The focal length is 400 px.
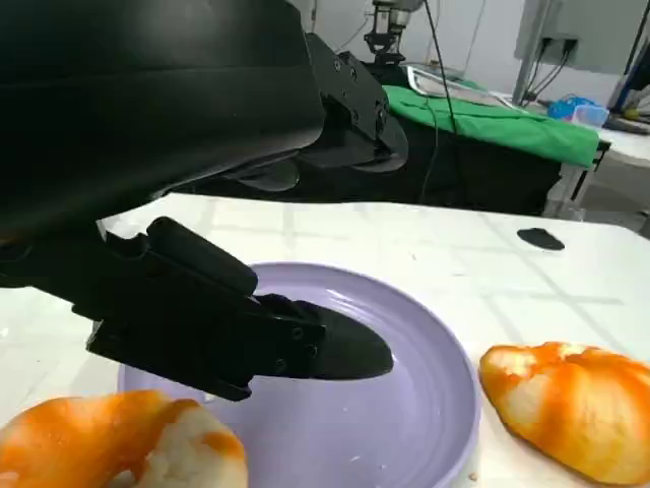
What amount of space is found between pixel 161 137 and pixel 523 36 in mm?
1650

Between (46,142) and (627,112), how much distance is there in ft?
9.246

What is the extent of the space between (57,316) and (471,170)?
73.4 cm

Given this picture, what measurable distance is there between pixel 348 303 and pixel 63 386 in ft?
0.614

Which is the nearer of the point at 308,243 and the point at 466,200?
the point at 308,243

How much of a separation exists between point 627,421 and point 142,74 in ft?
0.829

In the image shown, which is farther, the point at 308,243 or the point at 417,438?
the point at 308,243

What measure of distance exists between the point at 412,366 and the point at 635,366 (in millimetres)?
124

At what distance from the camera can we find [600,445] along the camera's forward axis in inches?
7.82

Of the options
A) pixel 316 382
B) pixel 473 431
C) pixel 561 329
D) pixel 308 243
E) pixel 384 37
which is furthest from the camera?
pixel 384 37

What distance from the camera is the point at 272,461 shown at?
0.196m

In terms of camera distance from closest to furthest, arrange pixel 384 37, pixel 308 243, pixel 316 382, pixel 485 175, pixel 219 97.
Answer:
pixel 219 97 < pixel 316 382 < pixel 308 243 < pixel 485 175 < pixel 384 37

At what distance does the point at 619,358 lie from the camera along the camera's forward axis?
0.773 feet

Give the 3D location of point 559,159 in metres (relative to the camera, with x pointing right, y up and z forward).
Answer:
(0.456, 0.173, 0.791)

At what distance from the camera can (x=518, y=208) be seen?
2.770 ft

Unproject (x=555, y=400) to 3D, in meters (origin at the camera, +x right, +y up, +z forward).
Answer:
(0.120, -0.083, 0.212)

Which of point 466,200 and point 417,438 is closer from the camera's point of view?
point 417,438

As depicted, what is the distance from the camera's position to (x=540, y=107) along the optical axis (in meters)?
1.354

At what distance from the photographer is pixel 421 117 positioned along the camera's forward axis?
29.61 inches

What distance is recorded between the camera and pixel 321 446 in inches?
8.11

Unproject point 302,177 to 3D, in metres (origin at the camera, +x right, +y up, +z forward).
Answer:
(-0.055, 0.133, 0.780)

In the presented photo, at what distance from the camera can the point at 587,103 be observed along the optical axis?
3.634 feet

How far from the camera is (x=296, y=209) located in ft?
1.597
